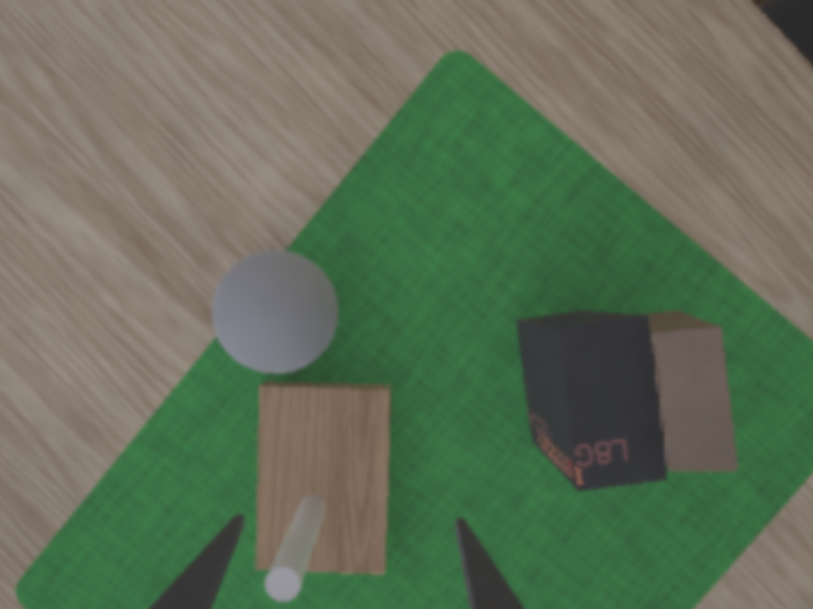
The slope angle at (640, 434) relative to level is 0 degrees.
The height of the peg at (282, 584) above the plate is 67 mm.
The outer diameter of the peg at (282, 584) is 13 mm.
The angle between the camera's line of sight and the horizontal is 88 degrees.
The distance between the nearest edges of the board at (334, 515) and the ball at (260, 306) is 13 mm.
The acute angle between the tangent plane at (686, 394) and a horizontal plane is 20 degrees.
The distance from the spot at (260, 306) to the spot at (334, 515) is 117 mm.
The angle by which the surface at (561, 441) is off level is 89 degrees.
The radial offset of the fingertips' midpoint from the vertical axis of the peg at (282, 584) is 45 mm.
